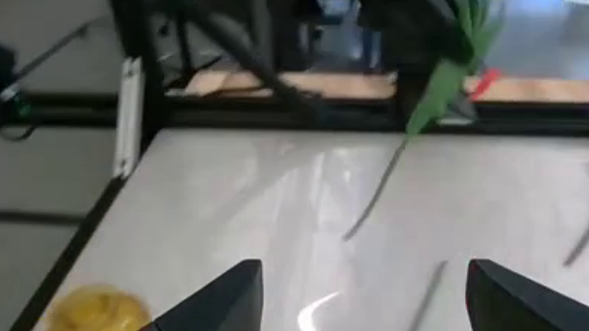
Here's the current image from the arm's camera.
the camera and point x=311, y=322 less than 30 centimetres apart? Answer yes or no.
no
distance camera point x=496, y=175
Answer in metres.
0.572 metres
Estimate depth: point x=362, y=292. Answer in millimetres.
446 millimetres
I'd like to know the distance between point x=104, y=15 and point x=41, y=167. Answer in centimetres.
168.4 centimetres
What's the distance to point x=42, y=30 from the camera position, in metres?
3.301 metres
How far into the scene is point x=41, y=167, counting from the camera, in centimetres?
210.2 centimetres
